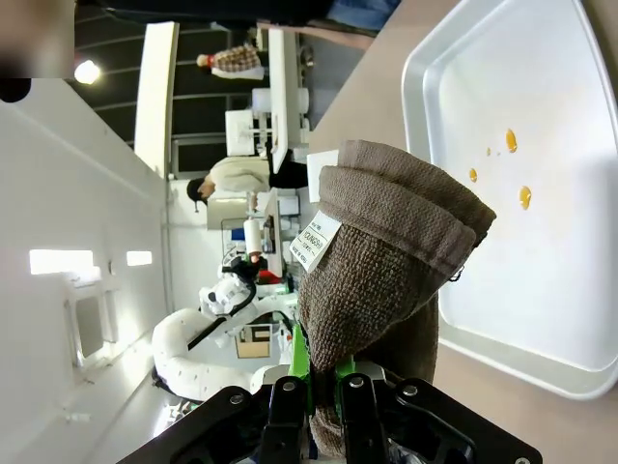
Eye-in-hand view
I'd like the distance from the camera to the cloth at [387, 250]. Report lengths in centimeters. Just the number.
10.9
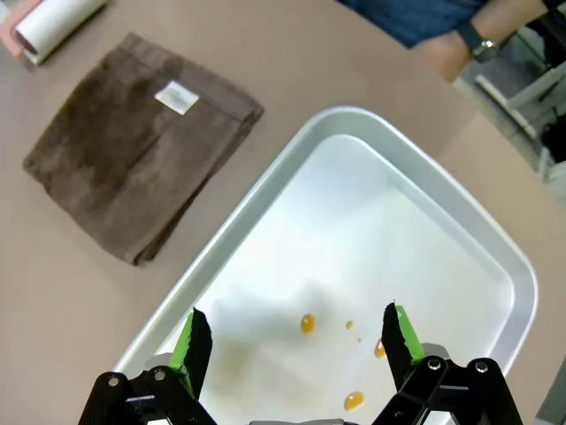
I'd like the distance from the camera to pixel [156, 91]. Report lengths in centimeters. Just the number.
24.6
